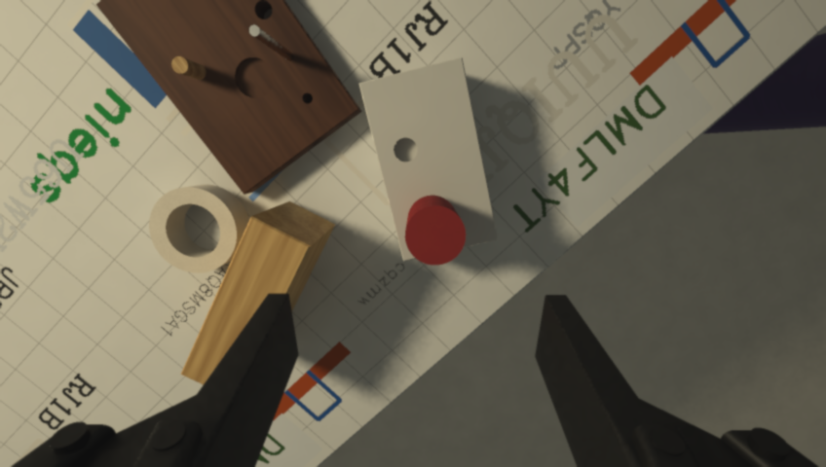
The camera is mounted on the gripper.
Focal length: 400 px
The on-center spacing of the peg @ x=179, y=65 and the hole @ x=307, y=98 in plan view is 6.1cm.
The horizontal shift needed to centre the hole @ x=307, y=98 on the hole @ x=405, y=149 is 6.2cm.
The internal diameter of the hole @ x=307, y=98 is 0.6cm.
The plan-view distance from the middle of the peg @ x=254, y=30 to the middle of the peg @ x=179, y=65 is 5.2cm.
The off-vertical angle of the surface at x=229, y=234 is 90 degrees.
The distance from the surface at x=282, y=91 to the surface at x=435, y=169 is 9.7cm.
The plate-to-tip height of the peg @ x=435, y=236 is 4.1cm.
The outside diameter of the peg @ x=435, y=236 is 2.6cm.
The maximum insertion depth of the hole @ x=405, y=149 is 0.6cm.
